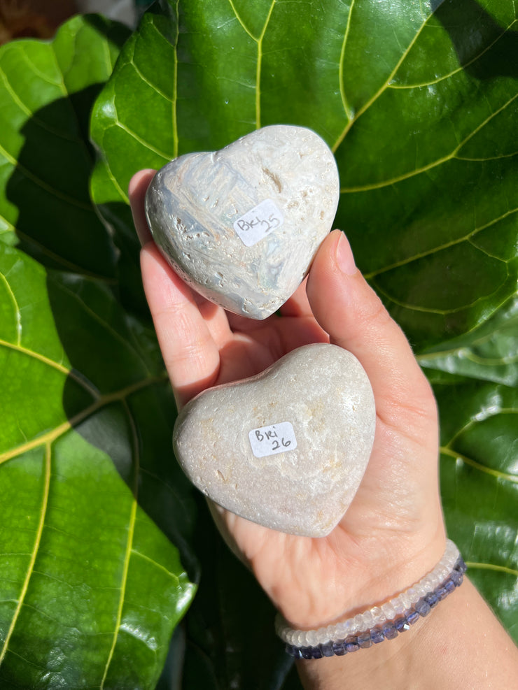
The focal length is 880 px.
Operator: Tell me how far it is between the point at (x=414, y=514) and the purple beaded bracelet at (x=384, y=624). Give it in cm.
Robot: ~3.7 cm
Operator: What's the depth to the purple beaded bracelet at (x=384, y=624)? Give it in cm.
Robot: ~28.7 cm
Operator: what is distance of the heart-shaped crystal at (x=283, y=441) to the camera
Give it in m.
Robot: ~0.269 m
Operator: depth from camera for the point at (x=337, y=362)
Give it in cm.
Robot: ~27.3 cm
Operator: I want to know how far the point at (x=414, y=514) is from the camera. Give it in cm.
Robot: ~29.4 cm
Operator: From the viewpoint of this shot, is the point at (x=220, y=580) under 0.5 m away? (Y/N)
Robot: Y
